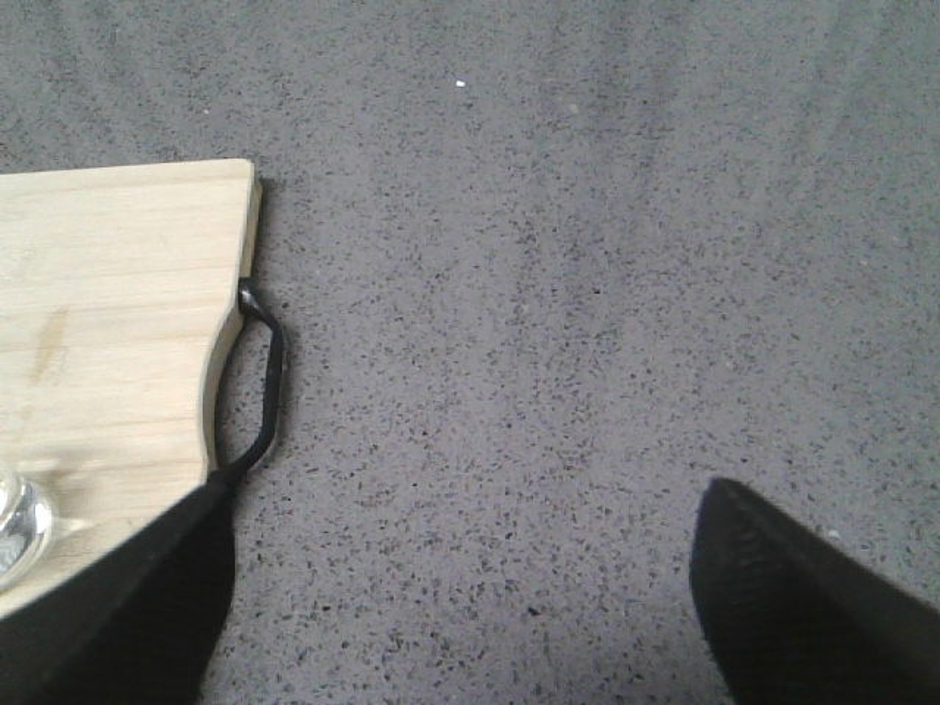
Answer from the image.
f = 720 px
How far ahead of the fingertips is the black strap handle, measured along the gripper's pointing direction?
5.5 inches
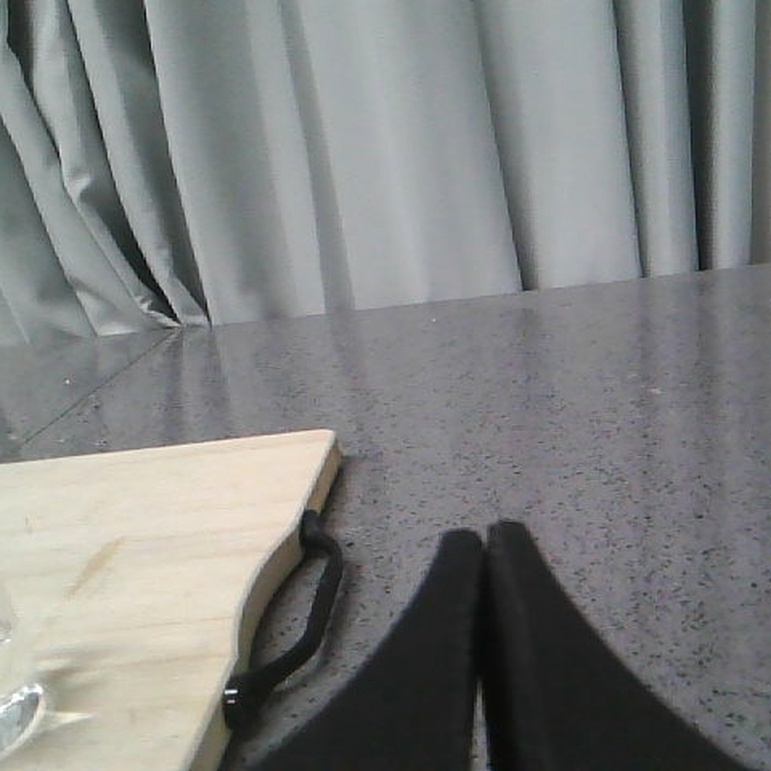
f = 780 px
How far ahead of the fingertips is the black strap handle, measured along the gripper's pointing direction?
3.6 inches
